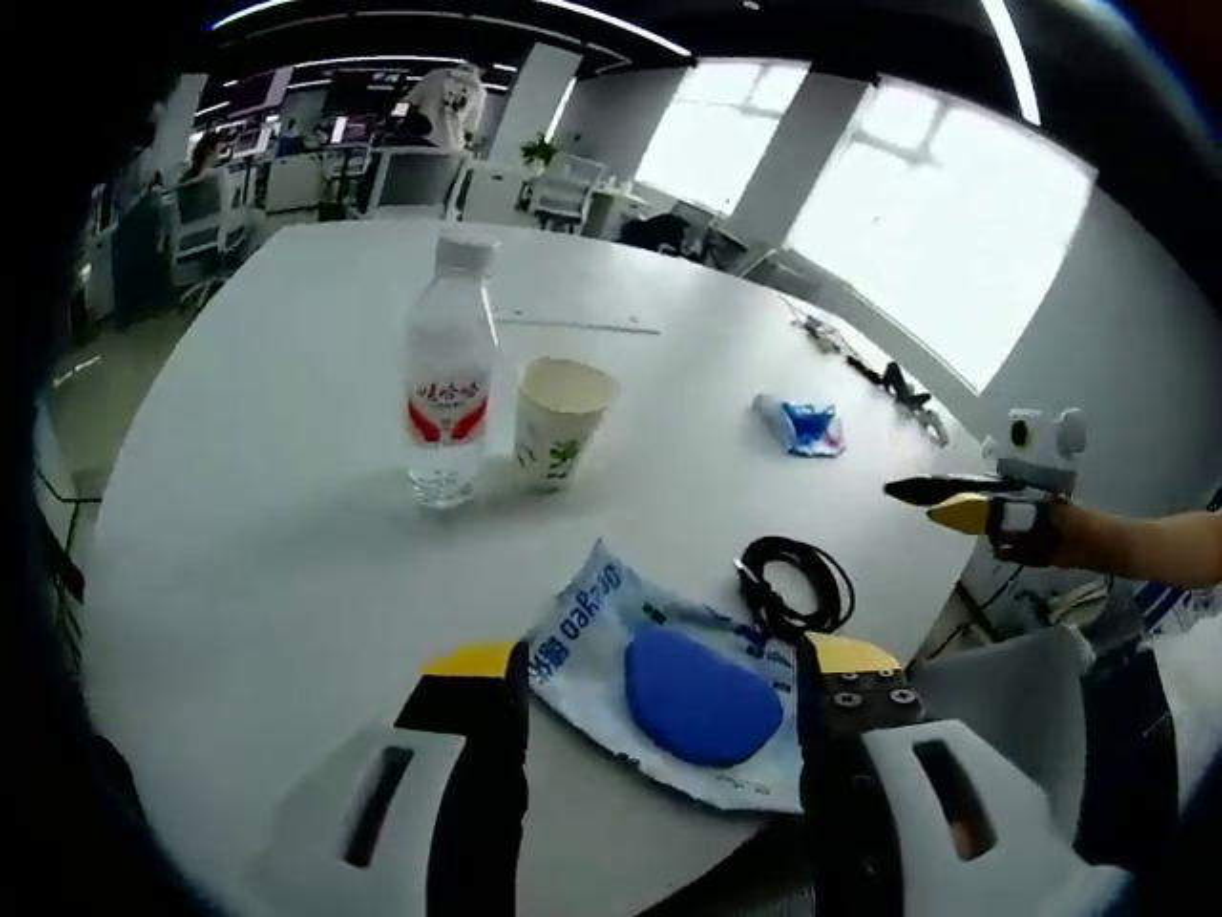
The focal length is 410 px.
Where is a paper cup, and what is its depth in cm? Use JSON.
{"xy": [566, 396], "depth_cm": 30.5}
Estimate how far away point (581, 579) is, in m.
0.226
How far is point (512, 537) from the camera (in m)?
0.260
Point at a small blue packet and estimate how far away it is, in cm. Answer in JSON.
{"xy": [808, 430], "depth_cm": 53.6}
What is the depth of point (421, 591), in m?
0.205
